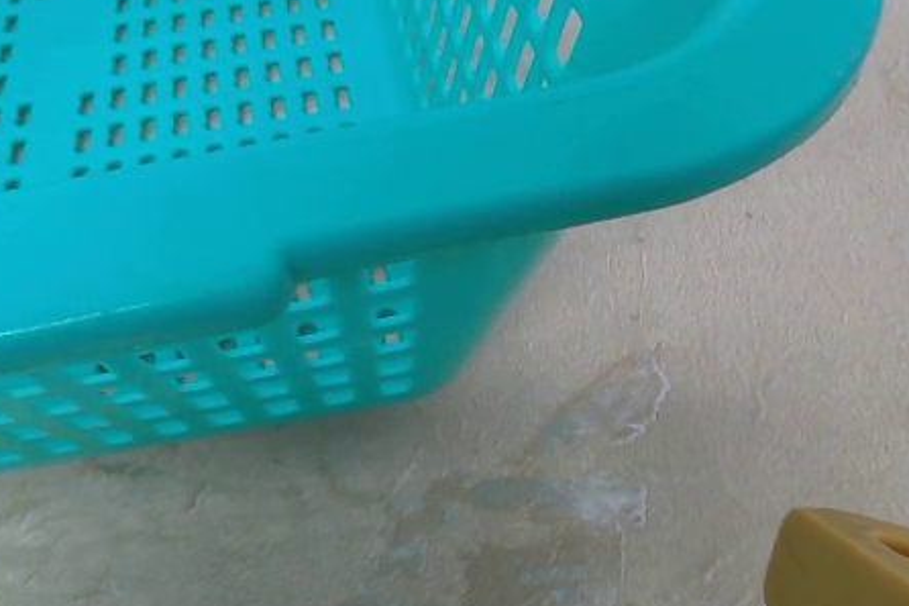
- With respect to the gripper, is the teal basket located at (159, 107) located on the left or on the right? Format: JSON
- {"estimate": "left"}
- How far must you still advance to be level with the teal basket located at (159, 107) (centimeters)? Roughly is fine. Format: JSON
- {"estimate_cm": 15}
